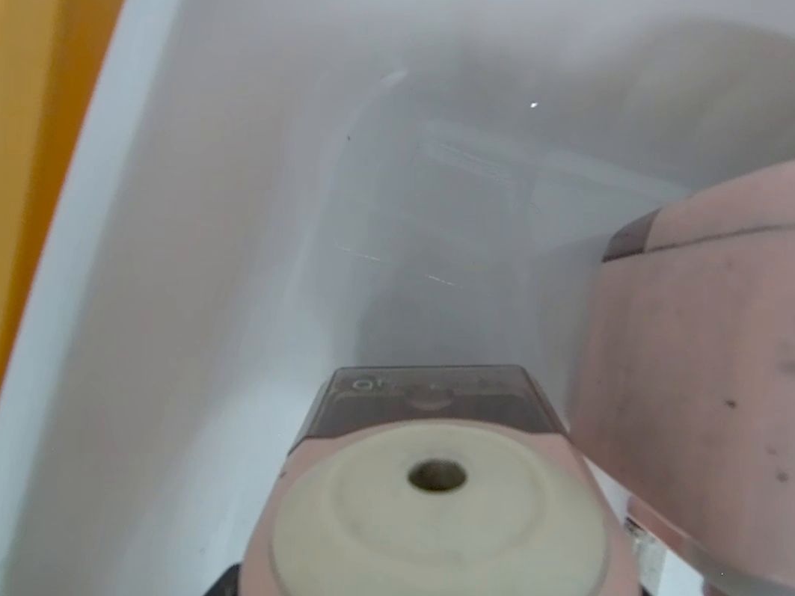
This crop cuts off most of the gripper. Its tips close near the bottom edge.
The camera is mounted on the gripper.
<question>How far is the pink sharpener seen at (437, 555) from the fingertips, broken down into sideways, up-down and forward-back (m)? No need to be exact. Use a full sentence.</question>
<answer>The gripper-frame move from the fingertips to the pink sharpener seen at (437, 555) is 0.00 m to the right, 0.03 m up and 0.02 m back.</answer>
